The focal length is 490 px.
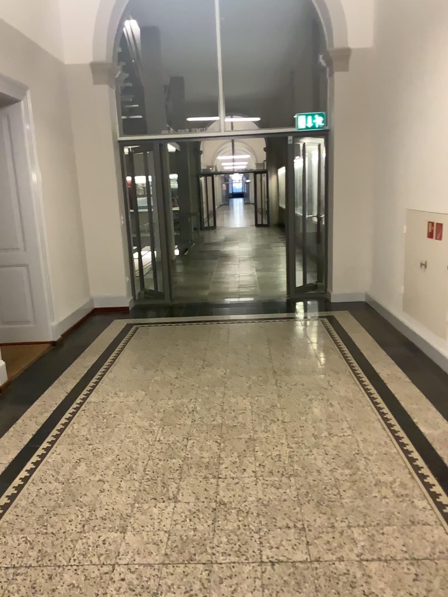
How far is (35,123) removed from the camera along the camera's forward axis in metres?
4.90

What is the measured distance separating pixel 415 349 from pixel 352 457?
2047 mm

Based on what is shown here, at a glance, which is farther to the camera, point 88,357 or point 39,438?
point 88,357

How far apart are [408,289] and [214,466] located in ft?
9.65

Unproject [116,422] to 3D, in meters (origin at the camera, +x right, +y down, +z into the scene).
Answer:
(-0.70, 0.85, 3.24)

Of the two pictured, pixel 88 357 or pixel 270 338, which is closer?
pixel 88 357

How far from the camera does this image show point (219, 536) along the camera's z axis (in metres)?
2.14

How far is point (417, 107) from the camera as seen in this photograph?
4273 mm

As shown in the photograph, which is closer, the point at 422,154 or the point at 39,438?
the point at 39,438

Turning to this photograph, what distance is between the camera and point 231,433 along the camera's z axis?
303 cm

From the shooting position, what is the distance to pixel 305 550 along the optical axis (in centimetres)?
204

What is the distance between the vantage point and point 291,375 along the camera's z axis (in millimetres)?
3916

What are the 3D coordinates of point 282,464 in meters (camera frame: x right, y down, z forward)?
(0.32, 0.93, 2.67)

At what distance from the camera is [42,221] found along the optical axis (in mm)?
4863

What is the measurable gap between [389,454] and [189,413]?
1311 mm

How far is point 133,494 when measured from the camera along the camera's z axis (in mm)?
2465

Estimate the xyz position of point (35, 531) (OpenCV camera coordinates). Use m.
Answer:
(-0.85, 1.08, 2.22)

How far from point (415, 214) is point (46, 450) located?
361 cm

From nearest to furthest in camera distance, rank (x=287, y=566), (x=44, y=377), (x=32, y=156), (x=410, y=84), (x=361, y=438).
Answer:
(x=287, y=566) → (x=361, y=438) → (x=44, y=377) → (x=410, y=84) → (x=32, y=156)

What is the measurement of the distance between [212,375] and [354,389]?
1.12m

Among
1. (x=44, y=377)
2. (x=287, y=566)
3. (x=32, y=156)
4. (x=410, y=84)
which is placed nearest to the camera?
(x=287, y=566)

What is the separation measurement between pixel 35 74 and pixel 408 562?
16.8ft

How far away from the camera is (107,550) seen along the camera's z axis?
2090 mm
